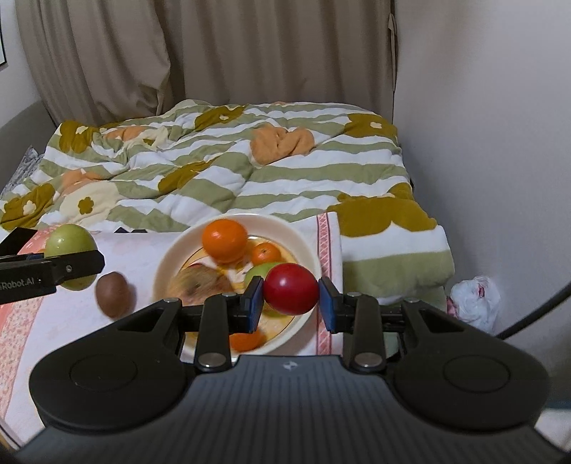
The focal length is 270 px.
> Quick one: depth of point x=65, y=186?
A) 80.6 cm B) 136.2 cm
A) 80.6 cm
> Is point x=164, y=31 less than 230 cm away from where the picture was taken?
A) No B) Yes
B) Yes
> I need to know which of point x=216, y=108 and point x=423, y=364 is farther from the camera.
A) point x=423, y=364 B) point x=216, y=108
B) point x=216, y=108
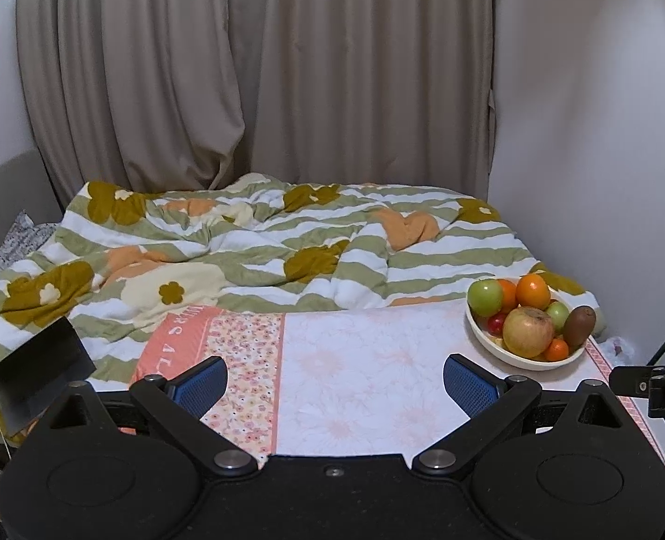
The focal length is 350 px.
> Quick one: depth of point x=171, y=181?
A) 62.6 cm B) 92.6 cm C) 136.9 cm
C) 136.9 cm
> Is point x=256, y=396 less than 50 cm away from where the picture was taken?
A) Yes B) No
A) Yes
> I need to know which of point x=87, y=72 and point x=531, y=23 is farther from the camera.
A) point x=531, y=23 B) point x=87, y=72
B) point x=87, y=72
